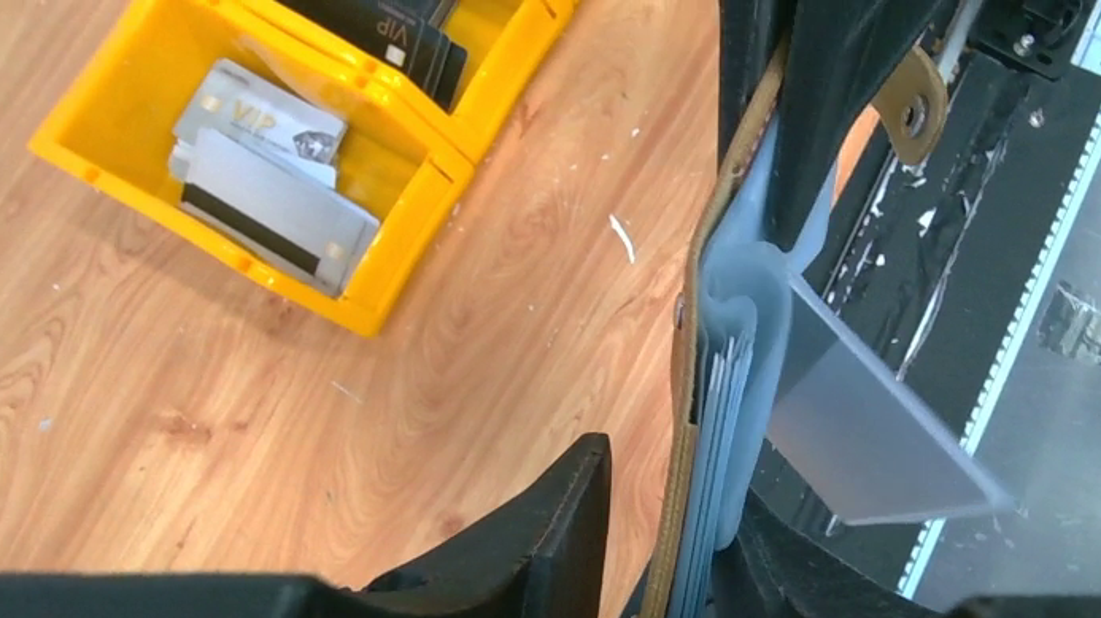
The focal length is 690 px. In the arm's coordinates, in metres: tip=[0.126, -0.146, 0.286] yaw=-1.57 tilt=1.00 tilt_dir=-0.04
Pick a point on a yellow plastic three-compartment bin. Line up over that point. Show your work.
Yellow plastic three-compartment bin: pixel (102, 139)
Where the gripper would land: (626, 473)
Gap right in the picture ≈ -0.283 m
Gap up in the picture ≈ 0.170 m
Picture right, in the arm's axes = (cos(yaw), sin(yaw)) = (cos(-1.57), sin(-1.57)) = (0.001, -1.000)
Picture up, in the arm's axes = (-sin(yaw), cos(yaw)) = (1.000, 0.001)
Move = gap right × picture right + gap up × picture up = -0.283 × (0.001, -1.000) + 0.170 × (1.000, 0.001) = (0.170, 0.283) m
Target = tip + move = (0.126, -0.146) + (0.170, 0.283) = (0.296, 0.137) m
Distance to move = √(0.170² + 0.283²) = 0.330 m
Lined up before the move (within 0.02 m)? 0.330 ≥ 0.02, so no
